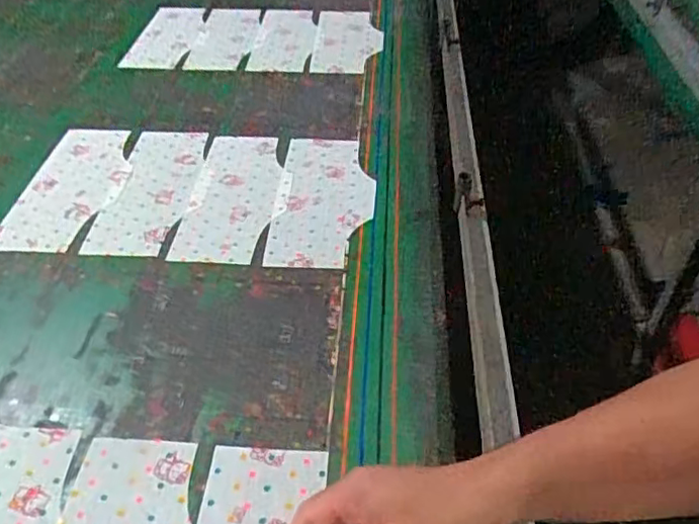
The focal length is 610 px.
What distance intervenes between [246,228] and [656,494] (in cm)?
56.8

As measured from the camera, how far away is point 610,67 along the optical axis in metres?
1.824

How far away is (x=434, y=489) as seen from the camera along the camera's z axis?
1.410 ft

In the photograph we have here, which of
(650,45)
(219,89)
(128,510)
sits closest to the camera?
(128,510)

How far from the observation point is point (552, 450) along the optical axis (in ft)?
1.400

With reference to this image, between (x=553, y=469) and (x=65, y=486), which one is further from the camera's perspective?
(x=65, y=486)

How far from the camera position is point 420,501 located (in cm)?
42.7

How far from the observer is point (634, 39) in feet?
5.809

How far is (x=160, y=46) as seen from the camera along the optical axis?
122.0 cm

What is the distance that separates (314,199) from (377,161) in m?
0.123

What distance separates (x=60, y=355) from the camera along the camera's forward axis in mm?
670

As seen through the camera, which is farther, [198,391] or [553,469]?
[198,391]

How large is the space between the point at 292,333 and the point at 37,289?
0.320 m

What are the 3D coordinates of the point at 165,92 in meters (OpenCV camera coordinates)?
(-0.336, -0.310, 1.115)

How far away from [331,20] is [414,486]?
3.732 feet

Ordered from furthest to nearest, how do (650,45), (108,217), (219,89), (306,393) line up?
(650,45), (219,89), (108,217), (306,393)

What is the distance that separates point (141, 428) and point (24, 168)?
0.536 m

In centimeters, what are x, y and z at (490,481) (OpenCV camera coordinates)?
(9.8, 15.2, 42.6)

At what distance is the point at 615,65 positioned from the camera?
1802 mm

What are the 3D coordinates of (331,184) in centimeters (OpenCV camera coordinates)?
(-2.6, -11.2, 88.1)

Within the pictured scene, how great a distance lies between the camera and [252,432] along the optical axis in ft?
1.957

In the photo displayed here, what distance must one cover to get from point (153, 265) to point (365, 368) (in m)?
0.305

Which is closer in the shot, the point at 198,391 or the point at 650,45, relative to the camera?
the point at 198,391
